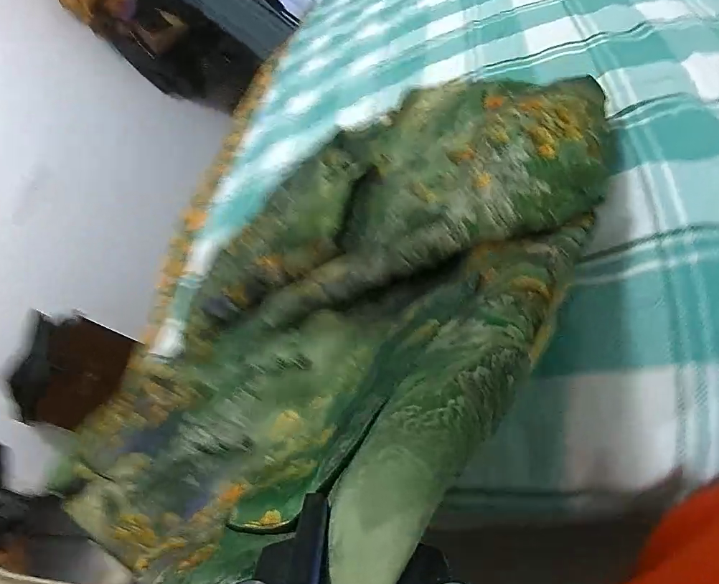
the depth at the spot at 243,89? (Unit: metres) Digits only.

2.567

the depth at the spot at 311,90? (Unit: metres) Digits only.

0.880

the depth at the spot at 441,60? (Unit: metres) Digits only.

0.604

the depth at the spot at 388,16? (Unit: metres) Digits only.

0.866

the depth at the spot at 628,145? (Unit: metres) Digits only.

0.313

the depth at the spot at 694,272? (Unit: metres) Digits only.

0.226

